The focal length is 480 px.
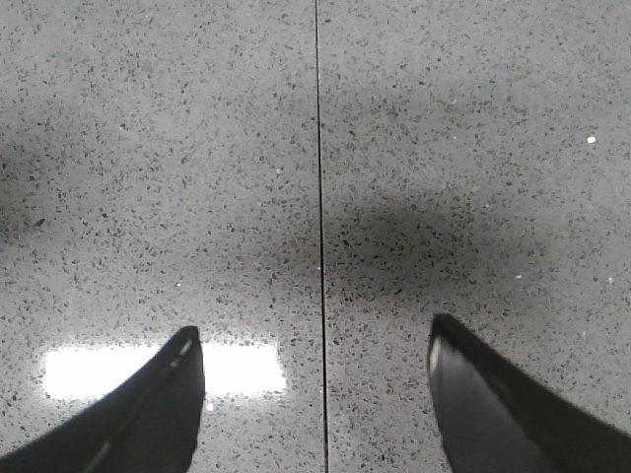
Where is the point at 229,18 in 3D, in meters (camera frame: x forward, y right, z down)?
(0.282, -0.048, -0.119)

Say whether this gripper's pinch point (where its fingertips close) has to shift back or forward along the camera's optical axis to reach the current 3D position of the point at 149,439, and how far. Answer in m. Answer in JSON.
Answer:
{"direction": "back", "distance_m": 0.038}

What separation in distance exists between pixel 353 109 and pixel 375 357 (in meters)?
0.14

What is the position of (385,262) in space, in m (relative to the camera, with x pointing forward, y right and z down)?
(0.274, 0.041, 0.021)

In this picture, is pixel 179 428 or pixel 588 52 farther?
pixel 588 52

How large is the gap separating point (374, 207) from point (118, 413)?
0.21 metres

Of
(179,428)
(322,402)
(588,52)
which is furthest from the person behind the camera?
(588,52)

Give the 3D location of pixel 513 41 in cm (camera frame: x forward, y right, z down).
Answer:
(28.7, 11.8, -10.8)

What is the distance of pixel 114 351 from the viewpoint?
0.27 metres

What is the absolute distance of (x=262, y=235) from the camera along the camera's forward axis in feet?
0.89

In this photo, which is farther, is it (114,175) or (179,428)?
(114,175)

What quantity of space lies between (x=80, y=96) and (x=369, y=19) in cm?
17.1

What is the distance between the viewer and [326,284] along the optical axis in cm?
27.2

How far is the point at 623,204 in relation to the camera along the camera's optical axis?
0.28 m

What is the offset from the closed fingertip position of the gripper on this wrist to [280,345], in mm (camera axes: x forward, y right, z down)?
(152, -21, 35)

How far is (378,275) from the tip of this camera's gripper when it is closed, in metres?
0.16

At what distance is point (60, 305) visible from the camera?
265mm

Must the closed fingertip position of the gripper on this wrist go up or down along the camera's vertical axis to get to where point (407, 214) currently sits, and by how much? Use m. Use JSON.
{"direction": "up", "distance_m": 0.038}

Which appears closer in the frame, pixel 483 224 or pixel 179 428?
pixel 179 428

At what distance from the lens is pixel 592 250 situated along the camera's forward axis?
279mm

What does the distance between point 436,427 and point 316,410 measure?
0.07m

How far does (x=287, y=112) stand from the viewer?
279 millimetres

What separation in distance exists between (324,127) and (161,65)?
0.10 meters

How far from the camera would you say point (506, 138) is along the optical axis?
283 mm

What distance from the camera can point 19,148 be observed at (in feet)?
0.89

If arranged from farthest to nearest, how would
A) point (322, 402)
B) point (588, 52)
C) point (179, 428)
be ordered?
point (588, 52)
point (322, 402)
point (179, 428)

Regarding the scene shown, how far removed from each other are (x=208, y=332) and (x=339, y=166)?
0.12 metres
